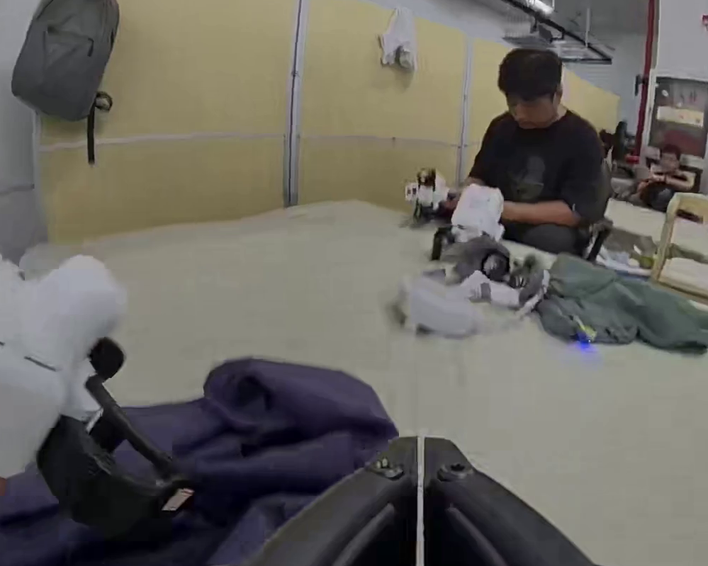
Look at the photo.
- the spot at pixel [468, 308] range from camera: 0.573m
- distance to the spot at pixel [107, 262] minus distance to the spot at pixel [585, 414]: 0.461m
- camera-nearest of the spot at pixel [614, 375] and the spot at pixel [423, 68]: the spot at pixel [614, 375]
